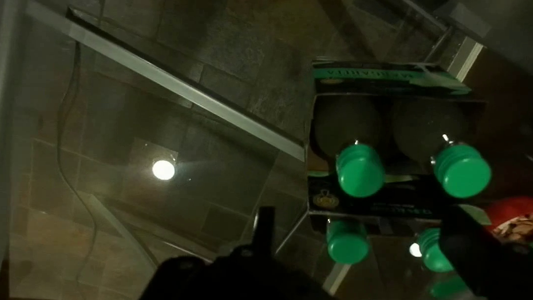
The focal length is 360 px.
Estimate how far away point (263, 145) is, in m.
0.393
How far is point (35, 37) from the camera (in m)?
0.344
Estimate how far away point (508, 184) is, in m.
0.405
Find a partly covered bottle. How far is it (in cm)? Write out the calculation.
Pixel: (347, 235)
Endpoints: (346, 263), (349, 220)
Apparent size = √((349 - 346)² + (263 - 220)²) = 43 px
Physical size ≈ 2.7 cm
Depth = focal length × physical size / apparent size = 360 × 2.7 / 43 = 22.6 cm
